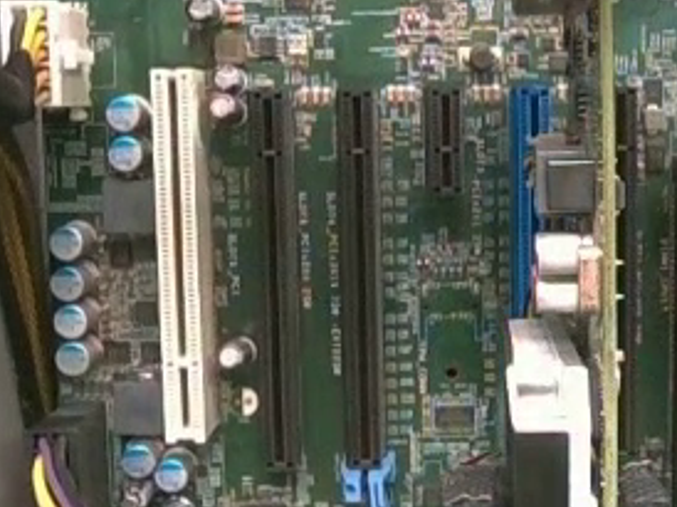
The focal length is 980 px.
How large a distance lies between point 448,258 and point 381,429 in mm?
44

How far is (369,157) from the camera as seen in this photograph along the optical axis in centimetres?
22.9

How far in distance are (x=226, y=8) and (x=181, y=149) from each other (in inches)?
1.42

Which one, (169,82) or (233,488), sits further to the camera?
(233,488)

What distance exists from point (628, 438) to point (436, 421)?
0.157 ft

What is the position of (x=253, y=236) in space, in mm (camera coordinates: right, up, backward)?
(-20, 4, -241)

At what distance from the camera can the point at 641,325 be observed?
23.3cm

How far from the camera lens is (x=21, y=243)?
9.17 inches

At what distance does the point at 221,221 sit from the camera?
9.50 inches

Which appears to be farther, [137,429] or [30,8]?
[137,429]

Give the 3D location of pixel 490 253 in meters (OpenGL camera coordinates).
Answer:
(0.037, 0.000, -0.236)

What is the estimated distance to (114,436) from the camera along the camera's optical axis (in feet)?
0.816

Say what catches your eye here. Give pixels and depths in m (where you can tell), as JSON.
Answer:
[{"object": "motherboard", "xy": [413, 340], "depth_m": 0.241}, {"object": "board", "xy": [423, 43], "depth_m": 0.231}, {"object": "gpu", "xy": [549, 414]}]

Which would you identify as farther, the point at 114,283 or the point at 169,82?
the point at 114,283

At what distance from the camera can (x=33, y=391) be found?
0.245m

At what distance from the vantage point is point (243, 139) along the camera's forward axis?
23.8 cm

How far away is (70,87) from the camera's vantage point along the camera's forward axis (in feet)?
0.744

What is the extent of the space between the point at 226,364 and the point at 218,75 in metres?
0.066
